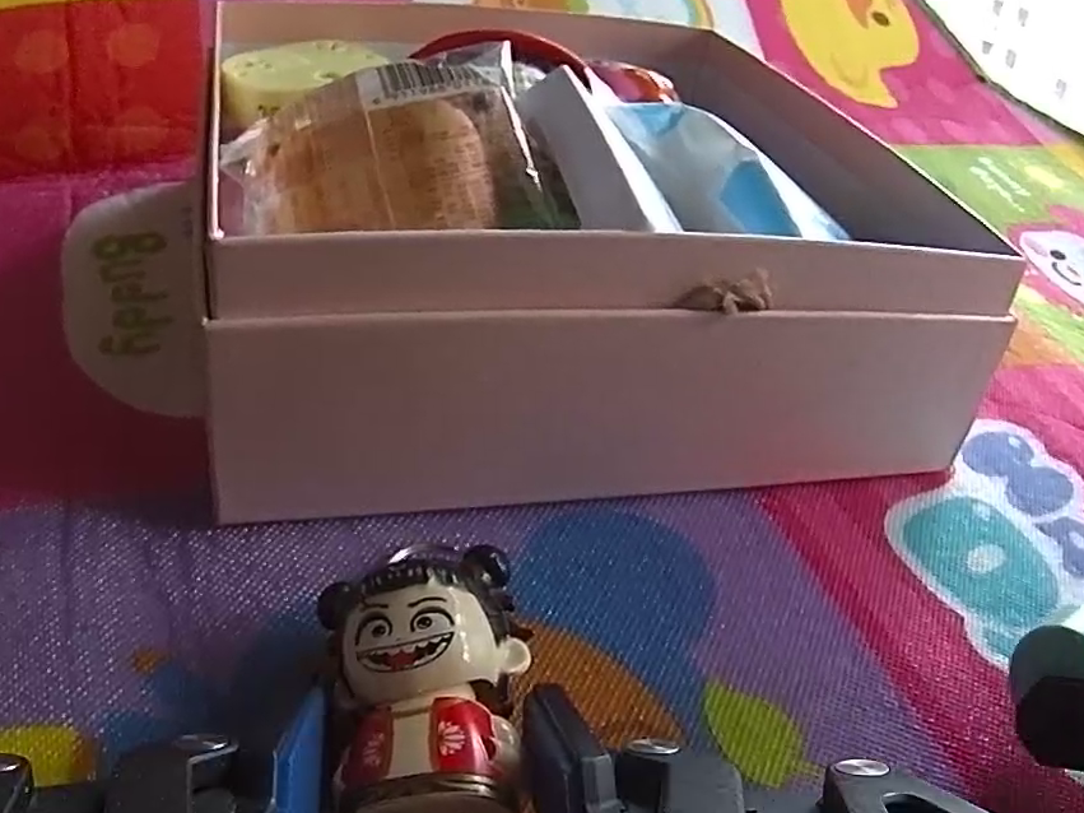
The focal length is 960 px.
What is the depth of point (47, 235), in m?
0.301
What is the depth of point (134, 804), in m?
0.086
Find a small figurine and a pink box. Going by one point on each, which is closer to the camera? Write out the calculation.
Small figurine: pixel (428, 637), depth ≈ 13.8 cm
Pink box: pixel (378, 374), depth ≈ 18.3 cm
Depths: 13.8 < 18.3
Closer: small figurine
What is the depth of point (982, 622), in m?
0.199
